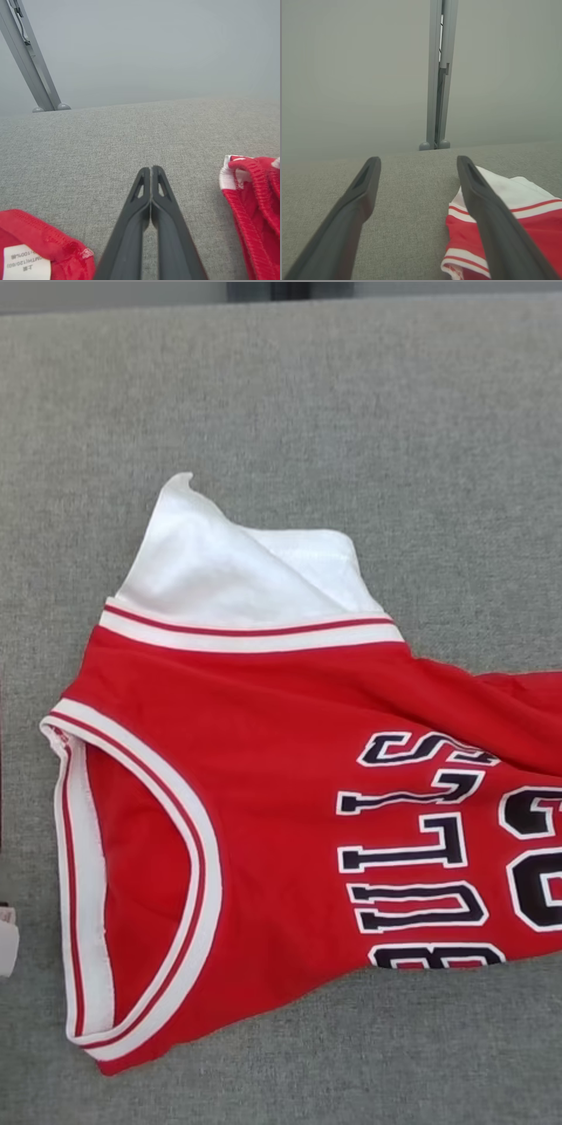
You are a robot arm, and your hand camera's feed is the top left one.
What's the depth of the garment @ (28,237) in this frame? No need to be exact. 12 cm.
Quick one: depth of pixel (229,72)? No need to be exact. The depth is 54 cm.
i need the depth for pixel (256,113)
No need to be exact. 26 cm or so.
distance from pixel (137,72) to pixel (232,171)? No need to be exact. Looks like 47 cm.
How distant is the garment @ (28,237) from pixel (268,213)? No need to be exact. Best guess: 15 cm.
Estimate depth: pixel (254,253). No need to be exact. That's 10 cm.
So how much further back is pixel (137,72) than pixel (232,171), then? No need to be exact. Just about 42 cm.
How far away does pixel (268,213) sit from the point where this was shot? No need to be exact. It's 11 cm away.
